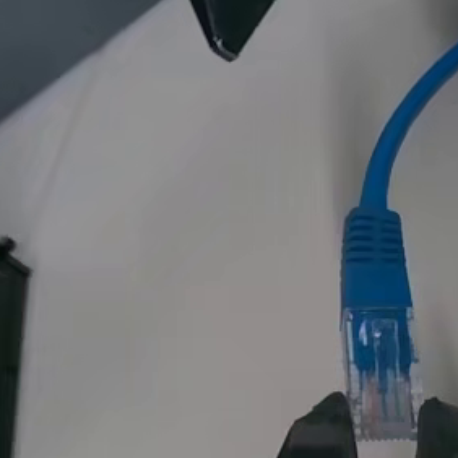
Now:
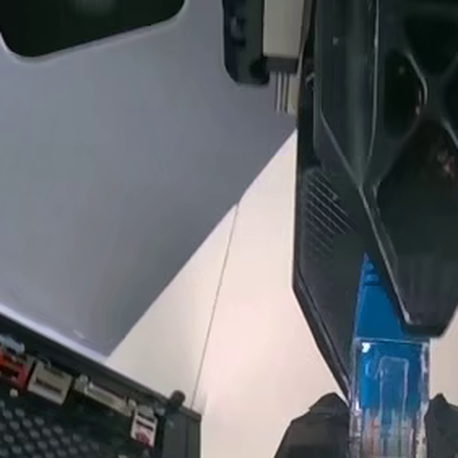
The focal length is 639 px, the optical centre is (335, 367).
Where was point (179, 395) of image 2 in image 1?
[9, 242]
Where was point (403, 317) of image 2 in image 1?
moved
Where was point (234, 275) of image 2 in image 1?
[88, 124]
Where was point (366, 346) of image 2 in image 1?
moved
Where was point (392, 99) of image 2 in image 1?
moved
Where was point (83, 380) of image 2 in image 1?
out of view
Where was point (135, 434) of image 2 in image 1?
out of view
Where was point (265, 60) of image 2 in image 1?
out of view
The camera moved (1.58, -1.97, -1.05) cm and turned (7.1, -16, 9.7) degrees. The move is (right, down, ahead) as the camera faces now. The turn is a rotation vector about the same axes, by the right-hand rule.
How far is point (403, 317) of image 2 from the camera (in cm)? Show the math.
In image 1: it moved, so can't triangulate
Estimated depth ≈ 8.8 cm
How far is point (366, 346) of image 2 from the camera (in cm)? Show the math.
In image 1: it moved, so can't triangulate
Estimated depth ≈ 9.0 cm
